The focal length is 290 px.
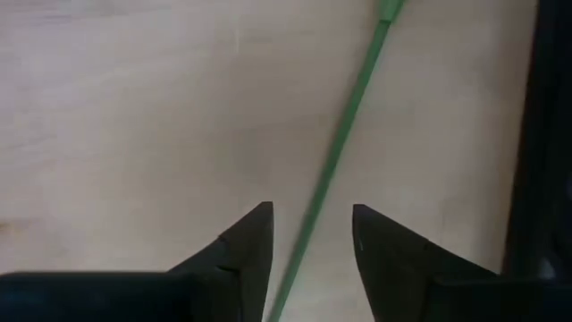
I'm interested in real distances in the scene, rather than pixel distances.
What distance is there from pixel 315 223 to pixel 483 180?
0.284ft

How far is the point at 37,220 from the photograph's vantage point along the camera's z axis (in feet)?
0.396

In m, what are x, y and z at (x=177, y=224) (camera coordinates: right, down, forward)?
(-0.049, 0.028, 0.129)

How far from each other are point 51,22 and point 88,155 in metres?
0.048

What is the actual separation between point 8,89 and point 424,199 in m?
0.179

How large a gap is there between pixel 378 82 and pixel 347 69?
0.015 metres

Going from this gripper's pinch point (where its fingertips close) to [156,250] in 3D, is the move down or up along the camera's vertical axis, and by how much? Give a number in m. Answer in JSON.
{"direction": "down", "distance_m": 0.023}

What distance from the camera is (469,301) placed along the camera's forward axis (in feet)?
0.156

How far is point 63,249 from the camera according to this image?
0.414 feet

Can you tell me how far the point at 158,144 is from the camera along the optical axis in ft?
0.383

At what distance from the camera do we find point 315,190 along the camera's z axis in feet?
0.434

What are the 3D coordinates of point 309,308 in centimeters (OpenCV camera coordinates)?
(1.3, 7.9, 15.5)

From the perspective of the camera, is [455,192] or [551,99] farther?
[455,192]

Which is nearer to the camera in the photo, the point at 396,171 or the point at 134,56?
the point at 134,56

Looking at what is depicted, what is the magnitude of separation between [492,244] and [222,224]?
145 millimetres

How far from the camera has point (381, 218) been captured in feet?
0.291

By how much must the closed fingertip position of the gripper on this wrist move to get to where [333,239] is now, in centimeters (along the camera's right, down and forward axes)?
(1.3, 2.0, 3.3)

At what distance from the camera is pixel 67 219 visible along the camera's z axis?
0.401ft

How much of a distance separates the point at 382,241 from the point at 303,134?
59mm

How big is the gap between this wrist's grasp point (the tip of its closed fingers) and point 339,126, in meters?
0.038

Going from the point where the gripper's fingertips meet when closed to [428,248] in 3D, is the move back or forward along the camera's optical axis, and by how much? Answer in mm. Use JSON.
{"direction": "back", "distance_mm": 40}

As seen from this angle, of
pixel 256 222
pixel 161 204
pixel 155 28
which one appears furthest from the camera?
pixel 161 204

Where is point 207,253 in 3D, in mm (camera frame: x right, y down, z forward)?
(-18, 21, 65)

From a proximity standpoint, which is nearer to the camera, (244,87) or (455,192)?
(244,87)

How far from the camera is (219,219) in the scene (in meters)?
0.131

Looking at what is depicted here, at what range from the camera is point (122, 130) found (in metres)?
0.113

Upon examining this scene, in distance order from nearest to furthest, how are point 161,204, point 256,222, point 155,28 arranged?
point 256,222
point 155,28
point 161,204
